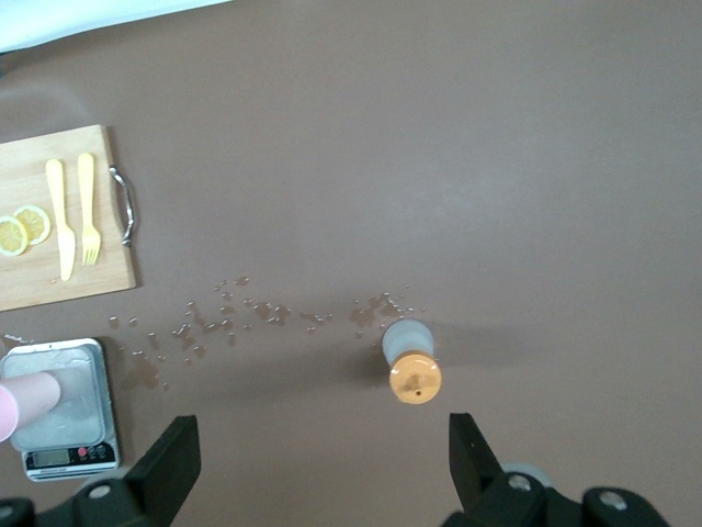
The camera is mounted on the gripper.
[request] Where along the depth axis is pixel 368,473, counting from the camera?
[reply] 61.4 cm
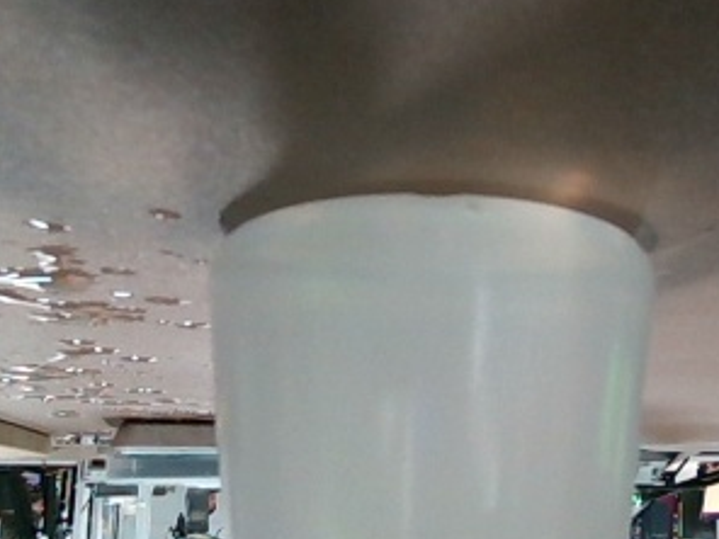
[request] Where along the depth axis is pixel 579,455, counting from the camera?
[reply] 12.7 cm
